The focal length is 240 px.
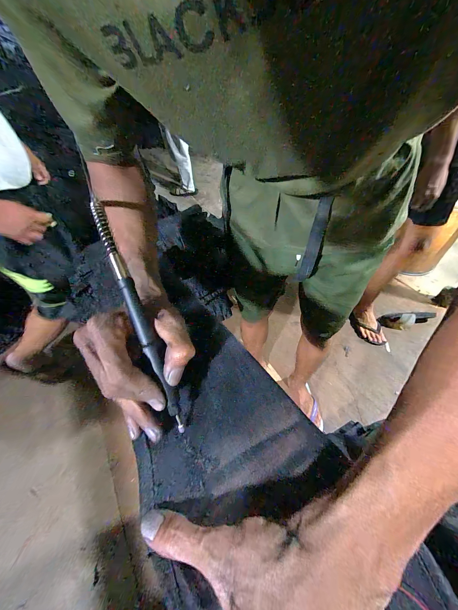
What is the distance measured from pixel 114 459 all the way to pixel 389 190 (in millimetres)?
1352

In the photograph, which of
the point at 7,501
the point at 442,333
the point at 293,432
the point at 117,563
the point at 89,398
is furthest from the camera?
the point at 89,398

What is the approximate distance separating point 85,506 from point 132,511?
225mm

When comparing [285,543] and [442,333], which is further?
[442,333]

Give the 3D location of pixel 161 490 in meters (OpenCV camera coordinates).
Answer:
(-0.057, 0.158, 0.201)

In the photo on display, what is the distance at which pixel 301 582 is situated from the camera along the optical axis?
5.36 inches

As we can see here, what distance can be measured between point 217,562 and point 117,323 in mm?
181

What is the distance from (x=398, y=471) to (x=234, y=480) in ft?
0.41

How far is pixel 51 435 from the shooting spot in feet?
3.58

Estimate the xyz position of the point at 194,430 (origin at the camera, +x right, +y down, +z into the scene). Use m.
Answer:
(-0.033, 0.120, 0.227)

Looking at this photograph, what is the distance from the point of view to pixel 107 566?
0.81 meters

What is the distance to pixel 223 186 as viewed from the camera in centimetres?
49.4

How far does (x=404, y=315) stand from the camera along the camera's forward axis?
1318 mm

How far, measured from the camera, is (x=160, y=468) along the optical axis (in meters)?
0.21

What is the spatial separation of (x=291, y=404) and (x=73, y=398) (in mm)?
1367

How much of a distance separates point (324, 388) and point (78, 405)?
1261 millimetres

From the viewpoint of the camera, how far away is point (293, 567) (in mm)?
139

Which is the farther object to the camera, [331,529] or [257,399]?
[257,399]

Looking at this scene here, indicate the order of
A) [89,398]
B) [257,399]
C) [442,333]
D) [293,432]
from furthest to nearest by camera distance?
[89,398]
[257,399]
[293,432]
[442,333]

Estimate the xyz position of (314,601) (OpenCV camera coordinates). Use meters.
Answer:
(0.048, 0.166, 0.133)

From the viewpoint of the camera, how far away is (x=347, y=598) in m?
0.13

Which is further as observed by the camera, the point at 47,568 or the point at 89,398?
the point at 89,398

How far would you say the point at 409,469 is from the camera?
138 mm
